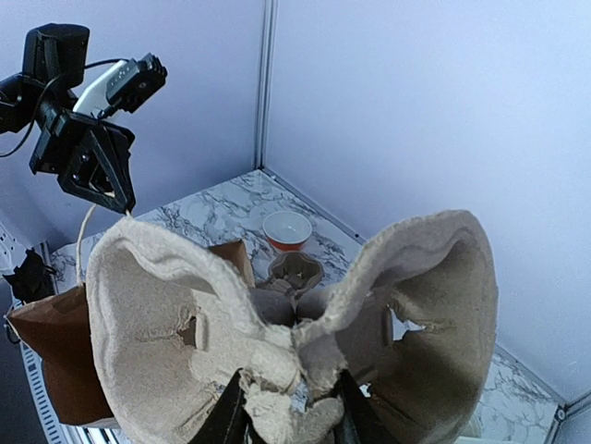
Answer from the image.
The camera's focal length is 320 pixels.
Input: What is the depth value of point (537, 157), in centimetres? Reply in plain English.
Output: Measured from the camera, point (537, 157) is 43.7 centimetres away.
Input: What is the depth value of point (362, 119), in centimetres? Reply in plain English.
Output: Measured from the camera, point (362, 119) is 71.9 centimetres away.
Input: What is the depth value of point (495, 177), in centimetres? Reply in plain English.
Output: Measured from the camera, point (495, 177) is 51.8 centimetres away.
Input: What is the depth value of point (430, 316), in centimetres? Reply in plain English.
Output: Measured from the camera, point (430, 316) is 12.9 centimetres away.
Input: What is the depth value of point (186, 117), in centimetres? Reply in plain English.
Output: Measured from the camera, point (186, 117) is 81.9 centimetres away.
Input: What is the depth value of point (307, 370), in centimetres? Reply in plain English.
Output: Measured from the camera, point (307, 370) is 7.2 centimetres away.
